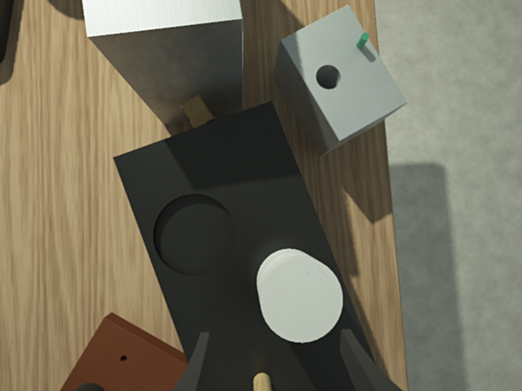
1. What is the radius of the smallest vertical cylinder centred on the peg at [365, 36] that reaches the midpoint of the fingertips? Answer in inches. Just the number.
8
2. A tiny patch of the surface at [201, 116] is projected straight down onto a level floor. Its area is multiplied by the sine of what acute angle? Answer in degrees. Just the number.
90
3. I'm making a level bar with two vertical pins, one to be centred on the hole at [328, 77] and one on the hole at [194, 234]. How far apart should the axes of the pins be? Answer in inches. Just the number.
6
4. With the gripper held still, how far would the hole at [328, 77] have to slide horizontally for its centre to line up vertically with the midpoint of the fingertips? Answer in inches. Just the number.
6
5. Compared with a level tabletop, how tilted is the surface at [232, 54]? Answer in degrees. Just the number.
90
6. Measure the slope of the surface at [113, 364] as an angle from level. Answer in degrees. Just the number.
0
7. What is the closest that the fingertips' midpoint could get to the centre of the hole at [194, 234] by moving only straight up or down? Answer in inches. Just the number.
2
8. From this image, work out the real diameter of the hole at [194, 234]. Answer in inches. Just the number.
2
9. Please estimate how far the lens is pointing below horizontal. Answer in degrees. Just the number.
85
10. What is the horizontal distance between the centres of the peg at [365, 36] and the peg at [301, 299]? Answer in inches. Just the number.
7
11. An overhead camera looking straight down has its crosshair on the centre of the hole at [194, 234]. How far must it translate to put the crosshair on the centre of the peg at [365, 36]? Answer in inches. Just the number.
7
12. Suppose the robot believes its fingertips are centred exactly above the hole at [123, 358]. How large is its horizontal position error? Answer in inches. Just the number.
5
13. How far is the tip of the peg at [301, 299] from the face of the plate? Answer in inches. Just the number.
2
